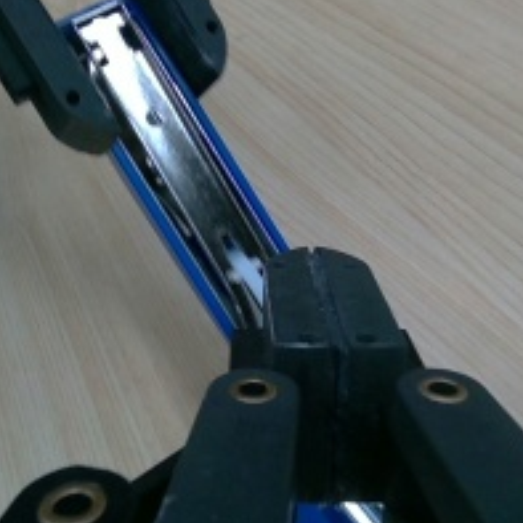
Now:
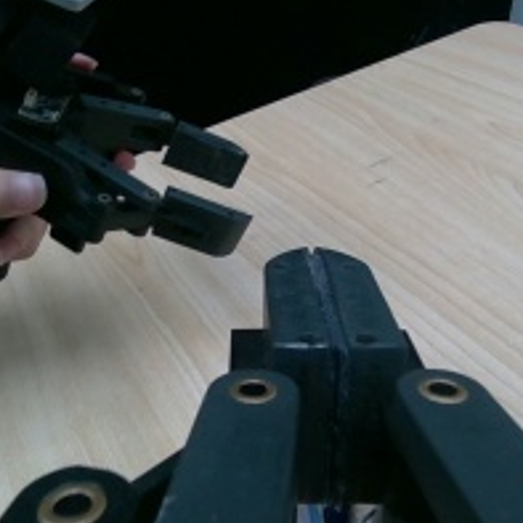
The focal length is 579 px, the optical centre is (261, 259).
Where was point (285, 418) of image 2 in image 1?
on the gripper
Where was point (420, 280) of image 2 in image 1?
[427, 74]
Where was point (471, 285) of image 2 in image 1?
[486, 79]
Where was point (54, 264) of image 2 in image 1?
hidden
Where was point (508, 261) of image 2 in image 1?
out of view
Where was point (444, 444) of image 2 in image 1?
on the gripper
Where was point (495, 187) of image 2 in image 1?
out of view
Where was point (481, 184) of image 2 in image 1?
out of view
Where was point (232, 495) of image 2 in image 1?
on the gripper
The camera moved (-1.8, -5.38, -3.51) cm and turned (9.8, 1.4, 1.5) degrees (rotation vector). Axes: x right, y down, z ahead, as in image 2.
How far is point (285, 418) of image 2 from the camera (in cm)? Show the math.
In image 1: it moves with the camera, so can't triangulate
Estimated depth ≈ 6.6 cm
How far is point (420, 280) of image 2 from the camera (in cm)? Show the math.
In image 1: (427, 74)
Lens distortion: small
Without the rotation = (427, 74) rotated by (-9.8, -1.4, -1.5) degrees = (402, 175)
Disparity in y = 175 - 280 = -105 px
Pixels from centre = 175 - 259 = -84 px
Depth = (focal length × move down - pixels from centre × move ahead) / disparity = (579 × (-5.38) - (-84) × (-3.51)) / (-105) = (-3115.02 - 294.84) / (-105) = -3409.86 / (-105) = 32.5 cm
